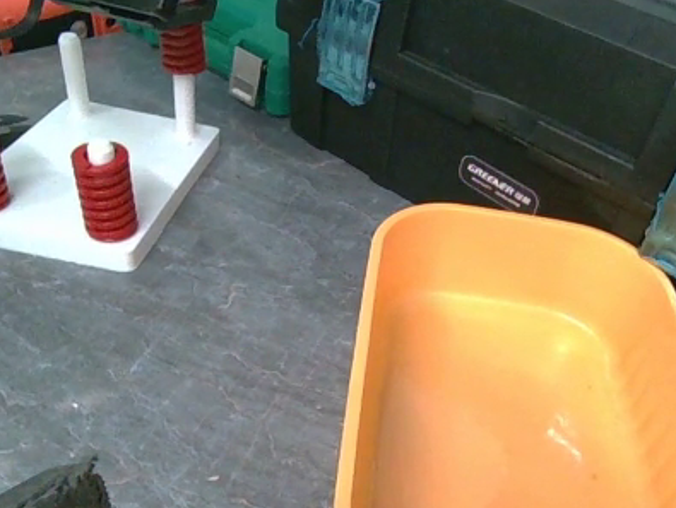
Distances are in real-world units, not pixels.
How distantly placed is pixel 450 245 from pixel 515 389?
9.0cm

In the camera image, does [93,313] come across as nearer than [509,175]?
Yes

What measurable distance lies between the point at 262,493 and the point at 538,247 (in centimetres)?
20.4

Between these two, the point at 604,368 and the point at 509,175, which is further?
the point at 509,175

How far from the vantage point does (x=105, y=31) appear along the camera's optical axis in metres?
0.664

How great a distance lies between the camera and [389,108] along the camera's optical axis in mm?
454

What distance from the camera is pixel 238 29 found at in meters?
0.597

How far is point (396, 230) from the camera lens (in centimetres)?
36.2

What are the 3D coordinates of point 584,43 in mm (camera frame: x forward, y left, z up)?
(340, -130, 111)

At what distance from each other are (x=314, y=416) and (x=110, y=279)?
150 mm

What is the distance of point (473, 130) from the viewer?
1.351ft

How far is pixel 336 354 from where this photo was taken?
1.215ft

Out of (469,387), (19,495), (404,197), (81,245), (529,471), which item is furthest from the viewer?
(404,197)

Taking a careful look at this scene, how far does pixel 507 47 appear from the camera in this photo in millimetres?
373

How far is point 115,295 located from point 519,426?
0.235m

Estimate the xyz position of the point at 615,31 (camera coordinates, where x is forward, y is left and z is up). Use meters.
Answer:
(0.333, -0.143, 0.115)

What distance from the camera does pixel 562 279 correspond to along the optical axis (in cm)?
38.8

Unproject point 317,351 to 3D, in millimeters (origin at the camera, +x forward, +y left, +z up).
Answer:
(371, 11, -54)

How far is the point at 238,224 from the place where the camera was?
450 mm

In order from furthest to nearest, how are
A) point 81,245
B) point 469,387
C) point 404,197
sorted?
point 404,197
point 81,245
point 469,387

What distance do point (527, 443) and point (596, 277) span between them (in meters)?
0.110

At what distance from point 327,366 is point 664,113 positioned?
0.716 ft

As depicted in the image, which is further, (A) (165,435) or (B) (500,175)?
(B) (500,175)
